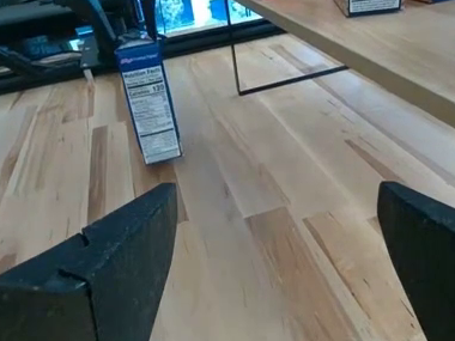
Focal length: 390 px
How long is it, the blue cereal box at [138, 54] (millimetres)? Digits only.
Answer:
122
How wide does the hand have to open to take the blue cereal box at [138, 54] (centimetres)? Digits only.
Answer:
4.2
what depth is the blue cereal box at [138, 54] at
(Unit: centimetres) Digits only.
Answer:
35.2
